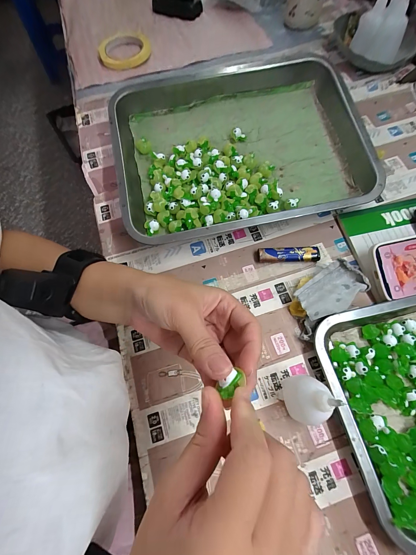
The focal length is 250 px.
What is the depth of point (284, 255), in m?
0.328
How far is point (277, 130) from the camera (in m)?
0.358
